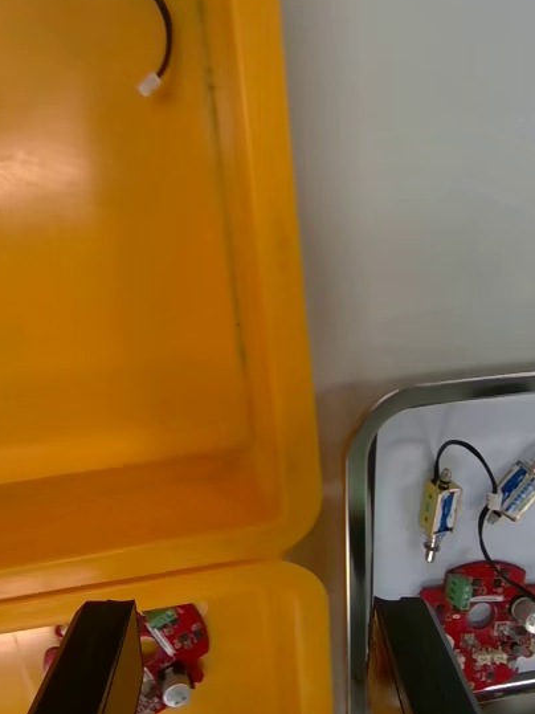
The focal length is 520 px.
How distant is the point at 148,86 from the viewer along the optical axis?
0.681ft

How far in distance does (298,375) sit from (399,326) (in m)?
0.095

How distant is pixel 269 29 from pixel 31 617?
23.9 centimetres

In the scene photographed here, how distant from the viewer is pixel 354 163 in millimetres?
246

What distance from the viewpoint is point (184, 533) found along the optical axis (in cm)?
21.7

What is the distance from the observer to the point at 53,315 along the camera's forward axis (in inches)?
9.58

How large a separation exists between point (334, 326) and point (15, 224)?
0.515 feet

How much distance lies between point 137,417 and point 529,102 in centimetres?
24.4

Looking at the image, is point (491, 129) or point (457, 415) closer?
point (491, 129)

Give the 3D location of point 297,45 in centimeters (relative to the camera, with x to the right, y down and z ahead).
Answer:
(1.3, -13.6, 22.9)

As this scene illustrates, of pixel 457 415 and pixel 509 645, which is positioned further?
pixel 509 645

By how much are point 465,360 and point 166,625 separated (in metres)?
0.226

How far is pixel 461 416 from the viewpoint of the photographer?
11.39 inches

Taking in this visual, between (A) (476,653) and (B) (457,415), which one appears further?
(A) (476,653)

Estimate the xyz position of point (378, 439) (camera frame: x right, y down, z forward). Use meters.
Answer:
(0.060, 0.045, 0.285)

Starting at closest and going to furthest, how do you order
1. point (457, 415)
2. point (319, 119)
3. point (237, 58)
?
1. point (237, 58)
2. point (319, 119)
3. point (457, 415)

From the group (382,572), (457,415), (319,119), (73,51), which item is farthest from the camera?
(382,572)

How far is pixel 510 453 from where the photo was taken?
0.988 feet

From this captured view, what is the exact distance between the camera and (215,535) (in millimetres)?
215

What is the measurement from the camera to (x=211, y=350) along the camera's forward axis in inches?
10.21

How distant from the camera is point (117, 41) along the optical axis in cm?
21.7

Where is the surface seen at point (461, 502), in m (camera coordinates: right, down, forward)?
(0.114, 0.086, 0.305)
